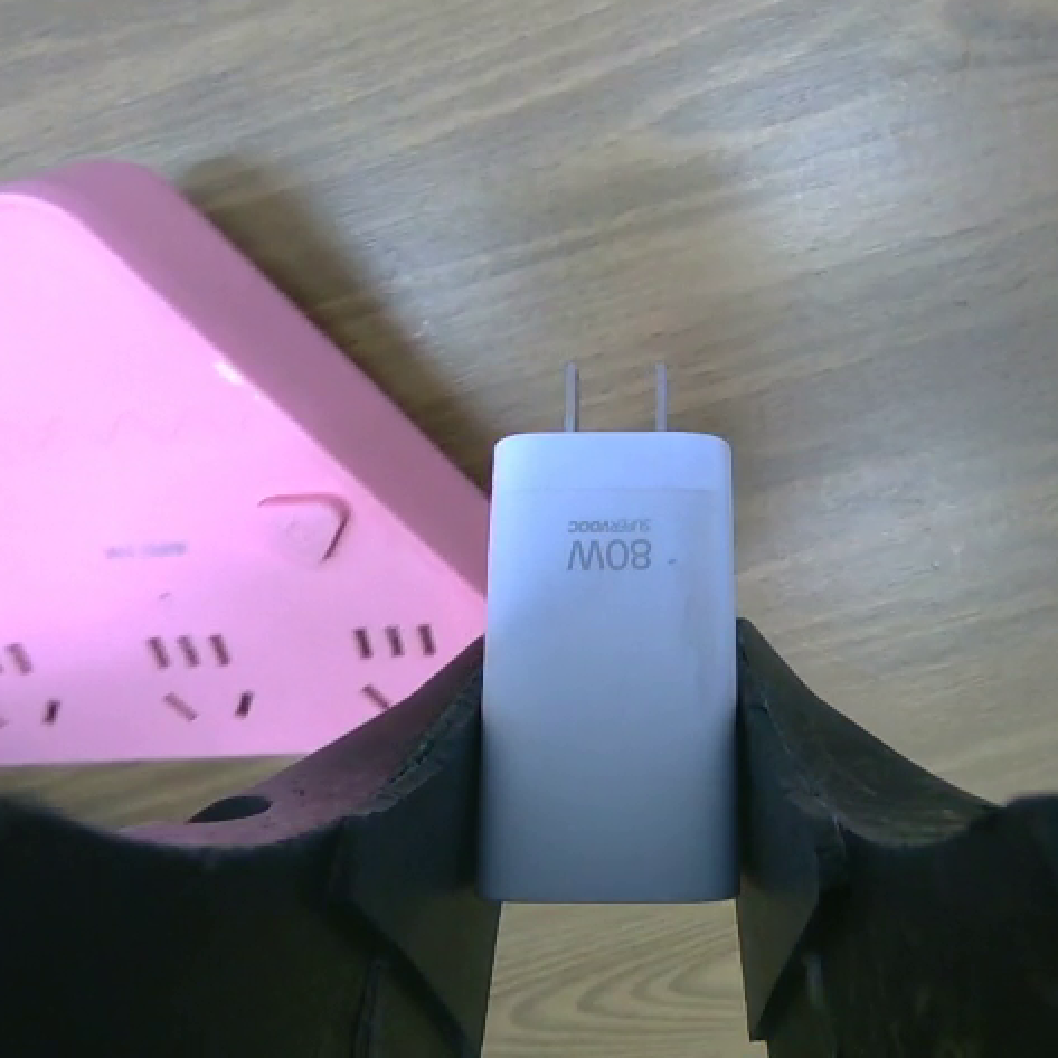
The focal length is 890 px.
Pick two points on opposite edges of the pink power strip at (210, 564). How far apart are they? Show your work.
Actual size ≈ 10.5 cm
Edge pixels: (210, 227), (210, 754)
Size in pixels = 754 - 227 = 527 px
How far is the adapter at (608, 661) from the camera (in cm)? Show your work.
Actual size ≈ 5.4 cm
Edge pixels: (608, 432), (608, 900)
Size in pixels = 900 - 432 = 468 px
Distance from the camera = focal length * actual size / size in pixels = 890 * 5.4 / 468 = 10.3 cm
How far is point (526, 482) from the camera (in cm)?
10.8
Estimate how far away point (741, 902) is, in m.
0.11
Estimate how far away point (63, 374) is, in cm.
14.5
